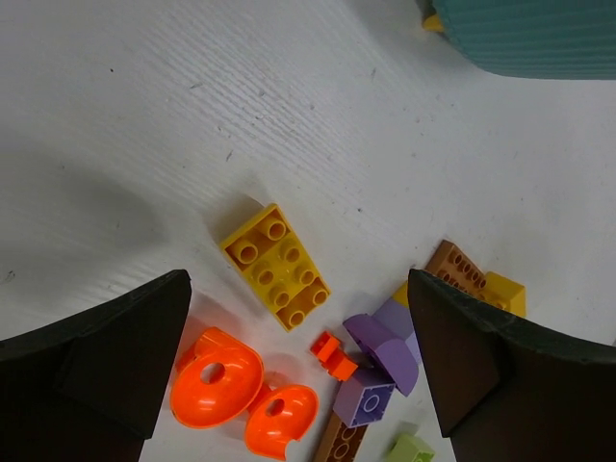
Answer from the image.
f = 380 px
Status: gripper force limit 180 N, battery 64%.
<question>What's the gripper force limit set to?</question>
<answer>The gripper force limit is set to 180 N.</answer>
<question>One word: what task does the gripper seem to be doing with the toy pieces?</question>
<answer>Sorting</answer>
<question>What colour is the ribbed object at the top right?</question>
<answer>Dark teal</answer>
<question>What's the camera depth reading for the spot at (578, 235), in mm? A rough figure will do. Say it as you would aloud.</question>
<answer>three hundred ninety-eight millimetres</answer>
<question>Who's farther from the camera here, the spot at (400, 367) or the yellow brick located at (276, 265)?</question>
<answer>the spot at (400, 367)</answer>
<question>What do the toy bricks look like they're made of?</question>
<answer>Moulded plastic</answer>
